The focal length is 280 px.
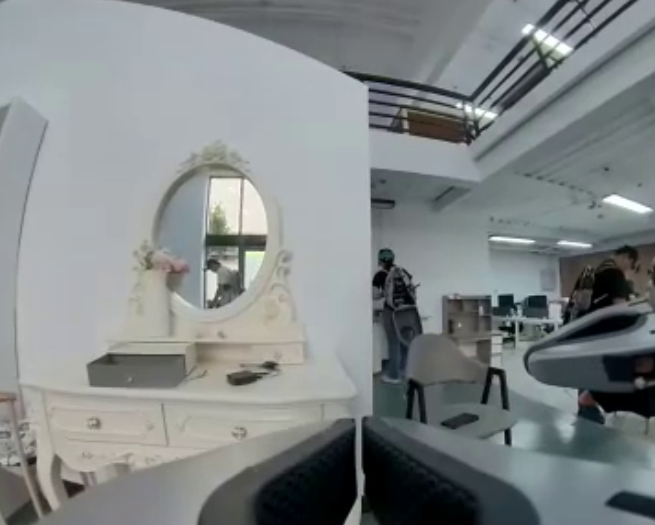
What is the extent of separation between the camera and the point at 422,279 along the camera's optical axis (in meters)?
3.995

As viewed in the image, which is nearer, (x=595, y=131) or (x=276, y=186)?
(x=276, y=186)

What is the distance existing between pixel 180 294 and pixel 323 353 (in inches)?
23.88

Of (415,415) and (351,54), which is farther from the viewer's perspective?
(351,54)

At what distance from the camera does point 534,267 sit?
4490 mm

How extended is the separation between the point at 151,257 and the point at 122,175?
452 mm

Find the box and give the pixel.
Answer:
(140,369)

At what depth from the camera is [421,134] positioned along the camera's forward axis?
3.135m

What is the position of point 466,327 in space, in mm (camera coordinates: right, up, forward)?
(2231, -1028, 4003)

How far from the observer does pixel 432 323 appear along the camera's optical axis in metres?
3.943

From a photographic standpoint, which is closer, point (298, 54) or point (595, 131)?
point (298, 54)

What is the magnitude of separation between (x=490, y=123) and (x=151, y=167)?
137.12 inches

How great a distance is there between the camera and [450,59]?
10.260 feet

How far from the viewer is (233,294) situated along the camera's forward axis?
1.054 meters

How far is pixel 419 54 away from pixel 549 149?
229.1 centimetres

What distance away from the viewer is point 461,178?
2.924m

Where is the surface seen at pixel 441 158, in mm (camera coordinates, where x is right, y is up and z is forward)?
(1251, 1193, 2886)

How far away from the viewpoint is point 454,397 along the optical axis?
2371 millimetres
